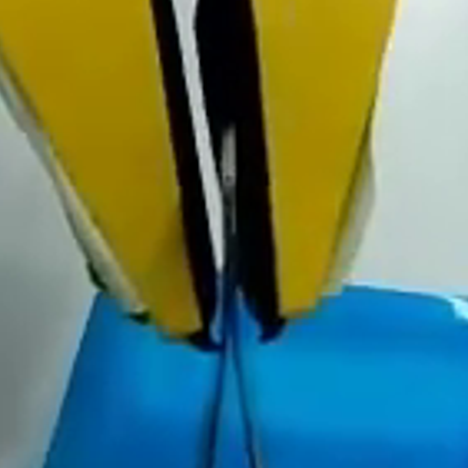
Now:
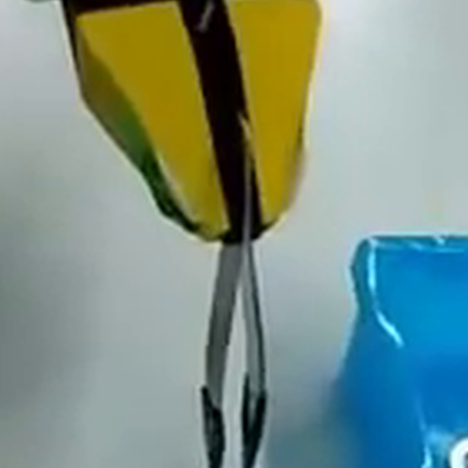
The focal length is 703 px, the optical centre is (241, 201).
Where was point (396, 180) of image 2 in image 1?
hidden
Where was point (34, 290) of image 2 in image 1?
out of view
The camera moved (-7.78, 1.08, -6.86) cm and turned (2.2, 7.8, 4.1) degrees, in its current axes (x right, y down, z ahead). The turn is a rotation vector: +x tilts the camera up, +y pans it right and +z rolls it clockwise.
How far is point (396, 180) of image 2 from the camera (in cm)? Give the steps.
Same point in image 1: hidden, so can't triangulate
Depth ~ 33.4 cm
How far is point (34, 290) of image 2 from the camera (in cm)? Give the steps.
Same point in image 1: out of view, so can't triangulate
Depth ~ 25.3 cm
